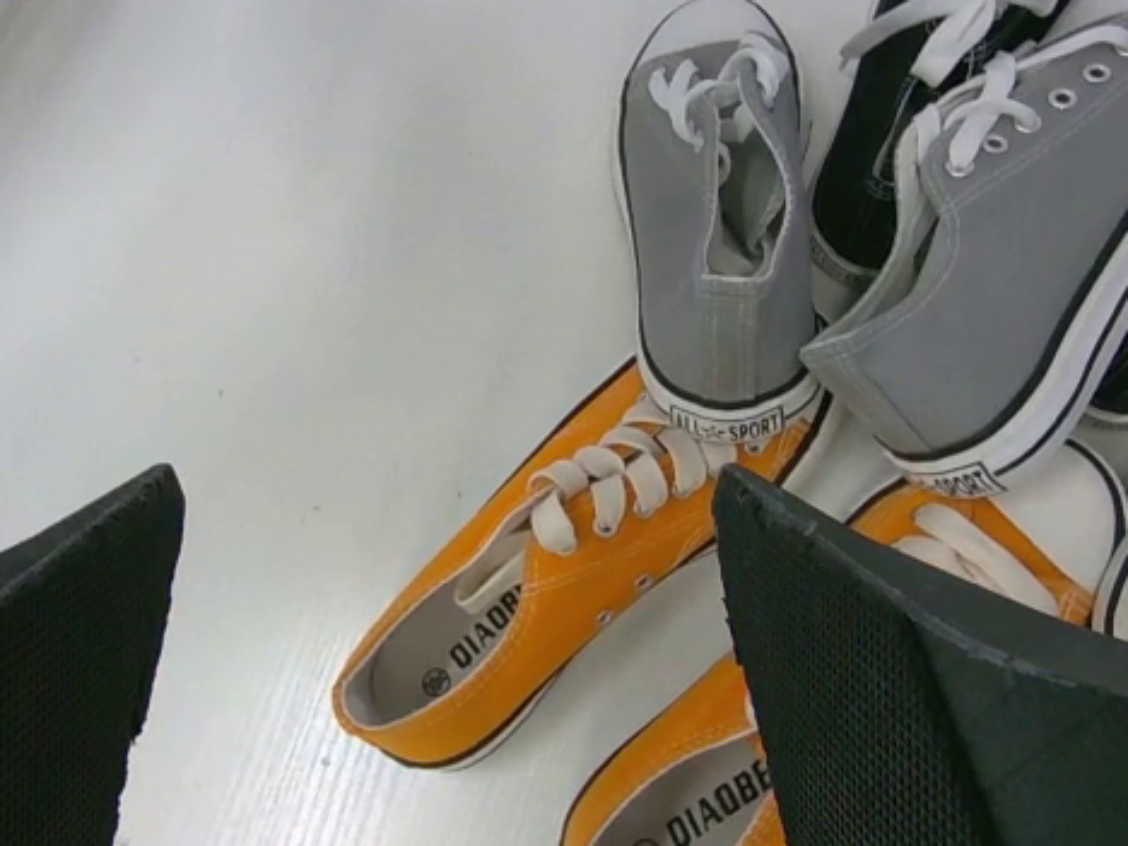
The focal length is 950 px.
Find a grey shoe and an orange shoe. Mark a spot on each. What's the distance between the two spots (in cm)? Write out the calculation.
Grey shoe: at (712, 121), depth ≈ 35.9 cm
Orange shoe: at (598, 514), depth ≈ 34.1 cm
Offset in the image plane ≈ 15.3 cm
Depth offset = 35.9 − 34.1 = 1.8 cm
Distance = √(offset in the image plane² + depth offset²) = √(15.3² + 1.8²) = 15.4 cm
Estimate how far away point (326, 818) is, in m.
0.39
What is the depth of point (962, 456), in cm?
31.1
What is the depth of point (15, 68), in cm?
60.8
